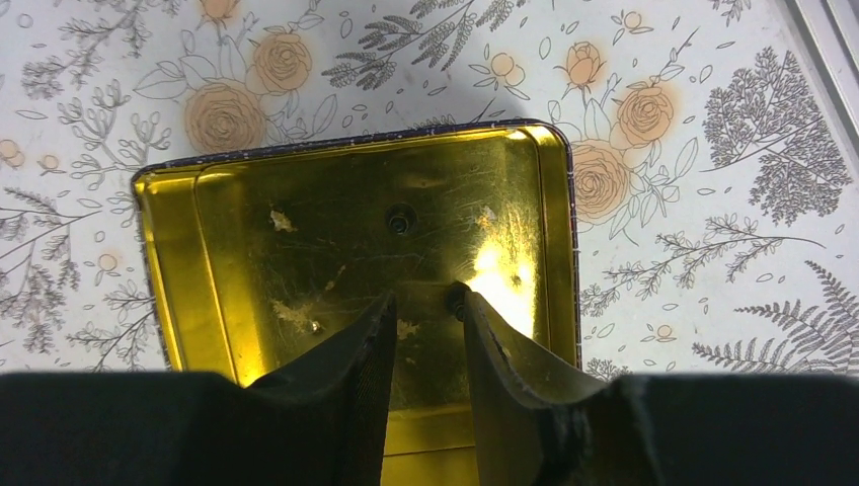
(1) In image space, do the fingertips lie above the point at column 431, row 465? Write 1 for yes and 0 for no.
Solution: 1
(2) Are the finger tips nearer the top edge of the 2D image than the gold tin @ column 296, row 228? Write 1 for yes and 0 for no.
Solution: 0
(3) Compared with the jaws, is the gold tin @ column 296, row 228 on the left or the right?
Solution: left
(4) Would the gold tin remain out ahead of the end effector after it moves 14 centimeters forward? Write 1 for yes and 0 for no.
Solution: 0
